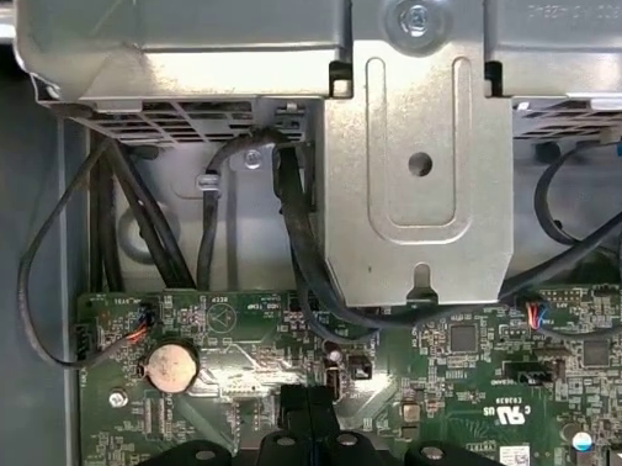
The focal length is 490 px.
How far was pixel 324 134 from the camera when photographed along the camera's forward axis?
12.4 centimetres

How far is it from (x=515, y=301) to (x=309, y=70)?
0.143 meters

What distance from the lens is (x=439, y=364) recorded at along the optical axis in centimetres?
21.5

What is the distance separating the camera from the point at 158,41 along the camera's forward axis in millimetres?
118

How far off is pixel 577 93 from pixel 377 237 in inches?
2.60

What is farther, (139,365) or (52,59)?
(139,365)

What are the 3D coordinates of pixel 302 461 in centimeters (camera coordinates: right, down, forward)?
(-0.2, 4.7, 10.3)

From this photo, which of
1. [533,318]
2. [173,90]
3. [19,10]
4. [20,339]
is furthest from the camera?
[533,318]

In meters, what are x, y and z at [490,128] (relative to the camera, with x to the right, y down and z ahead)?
(0.046, -0.027, 0.127)

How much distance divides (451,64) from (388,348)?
127mm

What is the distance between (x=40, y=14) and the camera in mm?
65

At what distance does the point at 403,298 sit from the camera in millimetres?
127

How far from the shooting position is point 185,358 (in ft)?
0.652

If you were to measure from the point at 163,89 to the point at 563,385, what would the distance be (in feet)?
0.674

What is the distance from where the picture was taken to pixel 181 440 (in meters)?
0.206

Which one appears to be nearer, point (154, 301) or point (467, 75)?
point (467, 75)

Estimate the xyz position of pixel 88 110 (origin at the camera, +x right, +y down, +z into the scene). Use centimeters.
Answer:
(-6.2, -3.4, 13.1)

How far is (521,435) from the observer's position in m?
0.220

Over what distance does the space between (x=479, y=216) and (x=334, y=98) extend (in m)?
0.048

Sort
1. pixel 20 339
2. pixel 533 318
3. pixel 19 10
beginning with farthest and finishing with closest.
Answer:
pixel 533 318, pixel 20 339, pixel 19 10

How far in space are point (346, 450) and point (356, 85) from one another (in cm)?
8.6

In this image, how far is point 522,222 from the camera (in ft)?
0.751

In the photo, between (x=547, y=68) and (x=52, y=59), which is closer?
(x=52, y=59)
